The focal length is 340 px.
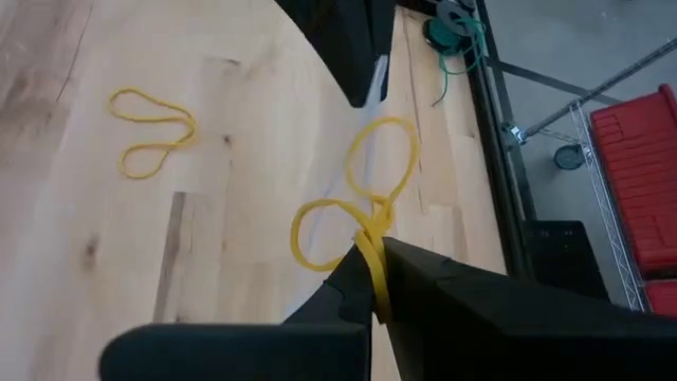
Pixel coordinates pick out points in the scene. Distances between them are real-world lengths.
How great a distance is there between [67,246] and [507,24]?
7.911ft

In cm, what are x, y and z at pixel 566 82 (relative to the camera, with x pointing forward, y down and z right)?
(204.5, -66.3, 136.3)

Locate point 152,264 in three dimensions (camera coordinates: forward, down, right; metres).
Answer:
(0.270, 0.057, -0.148)

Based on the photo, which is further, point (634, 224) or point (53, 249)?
point (634, 224)

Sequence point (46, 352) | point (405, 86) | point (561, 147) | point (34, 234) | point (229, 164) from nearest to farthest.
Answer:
point (46, 352) < point (34, 234) < point (229, 164) < point (405, 86) < point (561, 147)

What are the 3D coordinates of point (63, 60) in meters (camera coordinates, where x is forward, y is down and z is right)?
(0.302, -0.117, -0.246)

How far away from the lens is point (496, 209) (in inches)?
16.62

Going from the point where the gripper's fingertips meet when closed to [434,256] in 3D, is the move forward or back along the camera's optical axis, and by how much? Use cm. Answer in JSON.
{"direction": "back", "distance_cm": 2.8}

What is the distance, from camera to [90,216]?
266 millimetres

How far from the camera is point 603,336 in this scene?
0.118 feet

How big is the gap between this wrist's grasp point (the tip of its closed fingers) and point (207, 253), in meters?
0.218

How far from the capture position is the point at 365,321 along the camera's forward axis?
5.9 cm

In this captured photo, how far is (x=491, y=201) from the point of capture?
42.8 centimetres

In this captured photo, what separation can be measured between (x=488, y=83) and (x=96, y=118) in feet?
1.548

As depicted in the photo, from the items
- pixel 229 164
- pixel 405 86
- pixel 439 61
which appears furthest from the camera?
pixel 439 61

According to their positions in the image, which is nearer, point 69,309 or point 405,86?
point 69,309

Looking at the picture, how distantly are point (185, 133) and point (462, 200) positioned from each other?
0.313m

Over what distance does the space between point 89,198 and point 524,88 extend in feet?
6.768

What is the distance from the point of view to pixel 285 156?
1.137 ft

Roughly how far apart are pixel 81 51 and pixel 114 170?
12.4 centimetres

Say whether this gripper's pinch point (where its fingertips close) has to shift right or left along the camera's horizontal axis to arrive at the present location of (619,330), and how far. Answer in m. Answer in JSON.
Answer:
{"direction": "right", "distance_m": 0.019}

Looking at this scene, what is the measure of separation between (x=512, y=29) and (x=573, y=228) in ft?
5.966

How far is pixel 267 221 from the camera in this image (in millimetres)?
315

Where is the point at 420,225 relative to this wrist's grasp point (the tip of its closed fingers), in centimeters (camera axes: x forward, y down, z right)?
(26.6, 1.9, 7.7)

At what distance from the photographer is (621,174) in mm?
1071

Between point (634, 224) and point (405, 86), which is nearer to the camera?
point (405, 86)

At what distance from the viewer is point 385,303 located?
79 mm
